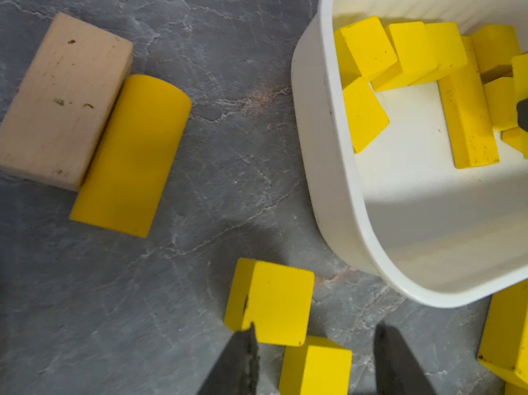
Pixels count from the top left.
Ignoring left-right and up-down, how far ahead of the fingers along the approach axis is the yellow cube at <269, 300>? Answer in a sentence.
Answer:
Counting only the direction the gripper points, the yellow cube at <269, 300> is ahead of the jaw tips by 4.9 centimeters.
State the lateral offset of the yellow cube at <269, 300> with respect to the gripper tips. Answer in a sentence.
Answer:
The lateral offset of the yellow cube at <269, 300> from the gripper fingertips is 1.7 centimeters to the left.
